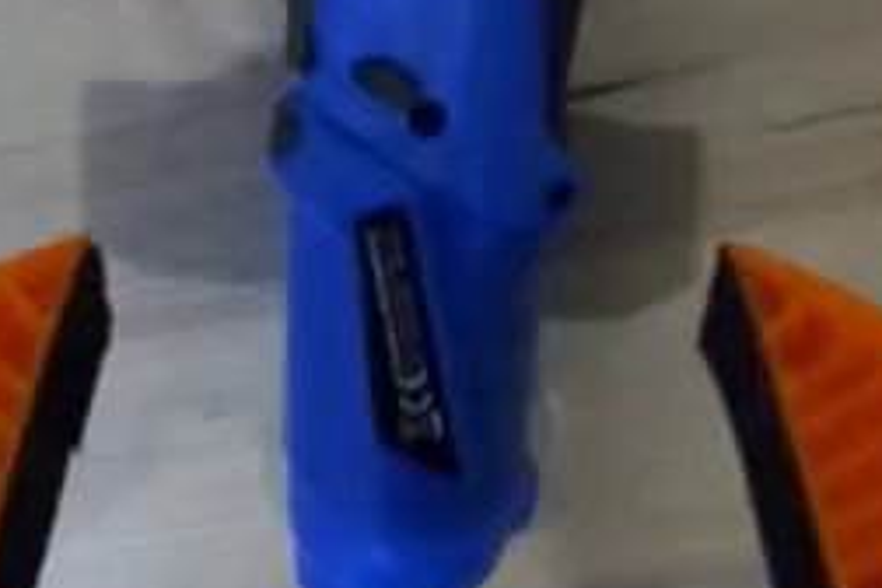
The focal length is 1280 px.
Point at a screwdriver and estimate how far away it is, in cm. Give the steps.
Position in the image: (425, 190)
Edges: (274, 162), (565, 162)
Span in the image = 565 - 274 = 291 px
Physical span ~ 5.1 cm
Distance = focal length * physical span / span in the image = 1280 * 5.1 / 291 = 22.4 cm
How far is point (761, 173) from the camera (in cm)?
25.9
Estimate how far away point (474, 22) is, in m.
0.213
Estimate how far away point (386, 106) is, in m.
0.220
